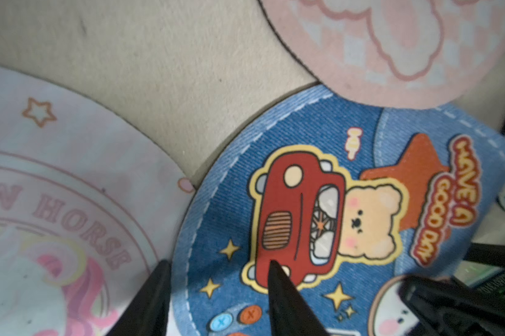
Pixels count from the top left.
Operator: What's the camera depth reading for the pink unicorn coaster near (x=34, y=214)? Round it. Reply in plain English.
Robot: 3in, roughly.
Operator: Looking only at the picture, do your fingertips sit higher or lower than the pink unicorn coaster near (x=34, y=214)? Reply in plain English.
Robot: The fingertips are lower in the picture.
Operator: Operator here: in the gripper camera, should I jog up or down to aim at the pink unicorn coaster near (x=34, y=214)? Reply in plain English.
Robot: Up, toward the pink unicorn coaster near (x=34, y=214).
